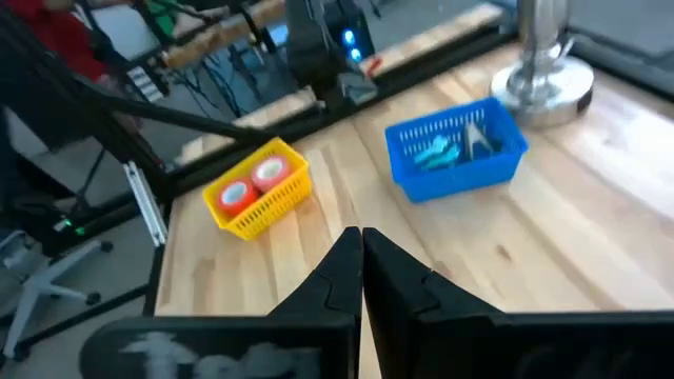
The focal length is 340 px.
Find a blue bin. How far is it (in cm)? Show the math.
Pixel: (462, 176)
Edge pixels: (391, 168), (521, 132)
Apparent size = √((521 − 391)² + (168 − 132)²) = 135 px
Actual size ≈ 15.4 cm
Distance from the camera = focal length × actual size ÷ apparent size = 340 × 15.4 ÷ 135 = 38.8 cm
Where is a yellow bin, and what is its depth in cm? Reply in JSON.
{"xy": [268, 211], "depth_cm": 49.9}
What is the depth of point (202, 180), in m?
0.656
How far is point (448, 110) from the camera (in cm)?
46.3
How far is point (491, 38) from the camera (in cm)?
63.0
